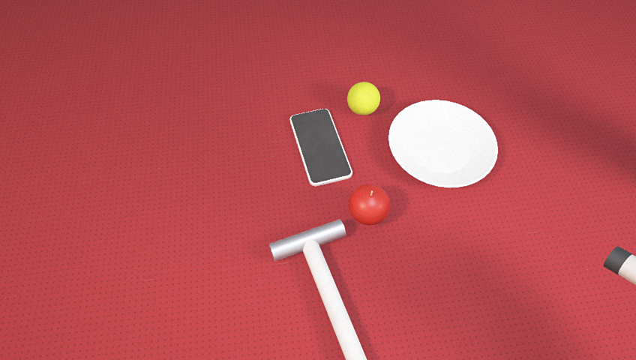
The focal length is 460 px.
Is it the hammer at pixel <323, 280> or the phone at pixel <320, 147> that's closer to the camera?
The hammer.

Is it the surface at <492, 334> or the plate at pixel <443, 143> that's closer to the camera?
The surface at <492, 334>.

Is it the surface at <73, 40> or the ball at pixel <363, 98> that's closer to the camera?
The ball at pixel <363, 98>.

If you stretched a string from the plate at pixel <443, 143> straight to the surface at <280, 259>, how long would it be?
33.9 cm.

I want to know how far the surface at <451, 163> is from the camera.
75.1 cm.

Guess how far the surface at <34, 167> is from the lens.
74.8 cm.

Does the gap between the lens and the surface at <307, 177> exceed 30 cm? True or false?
True.

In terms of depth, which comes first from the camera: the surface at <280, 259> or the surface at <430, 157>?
The surface at <280, 259>.

